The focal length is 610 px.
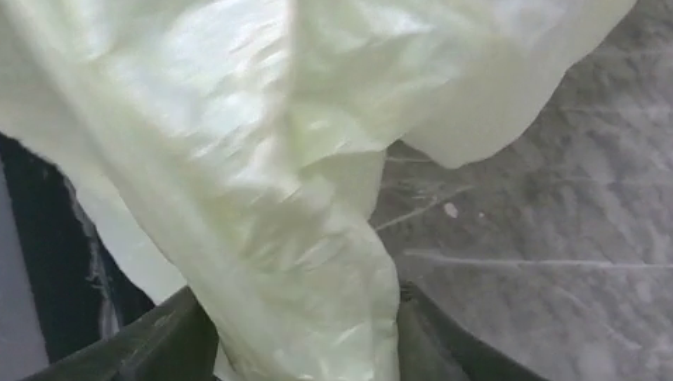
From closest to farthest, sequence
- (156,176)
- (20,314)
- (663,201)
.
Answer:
1. (156,176)
2. (663,201)
3. (20,314)

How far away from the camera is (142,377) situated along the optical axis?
9.2cm

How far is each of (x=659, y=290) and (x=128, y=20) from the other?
0.27m

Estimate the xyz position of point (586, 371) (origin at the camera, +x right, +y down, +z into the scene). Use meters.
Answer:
(0.120, 0.087, 0.290)

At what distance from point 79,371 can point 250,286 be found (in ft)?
0.13

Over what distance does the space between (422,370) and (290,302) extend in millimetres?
31

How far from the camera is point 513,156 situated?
31.2 centimetres

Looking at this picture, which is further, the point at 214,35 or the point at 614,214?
the point at 614,214

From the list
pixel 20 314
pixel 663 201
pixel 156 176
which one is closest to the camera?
pixel 156 176

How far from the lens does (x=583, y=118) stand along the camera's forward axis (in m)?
0.30

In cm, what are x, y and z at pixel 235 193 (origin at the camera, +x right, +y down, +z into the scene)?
(-1.9, 0.1, 11.5)

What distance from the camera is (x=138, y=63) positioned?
0.365 feet

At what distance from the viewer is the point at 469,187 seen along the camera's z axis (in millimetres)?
316

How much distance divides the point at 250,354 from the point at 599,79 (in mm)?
248

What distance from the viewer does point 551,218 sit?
0.995 feet

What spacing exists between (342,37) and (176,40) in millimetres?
33

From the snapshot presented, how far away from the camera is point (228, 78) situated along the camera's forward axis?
0.380 ft

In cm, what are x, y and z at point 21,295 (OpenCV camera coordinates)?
(-19.9, 6.7, 37.8)

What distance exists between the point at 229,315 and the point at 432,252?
20.6 centimetres

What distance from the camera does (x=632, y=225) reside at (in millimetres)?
293

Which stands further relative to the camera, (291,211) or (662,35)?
(662,35)

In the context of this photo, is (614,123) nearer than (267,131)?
No

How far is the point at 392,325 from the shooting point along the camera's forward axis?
5.28 inches
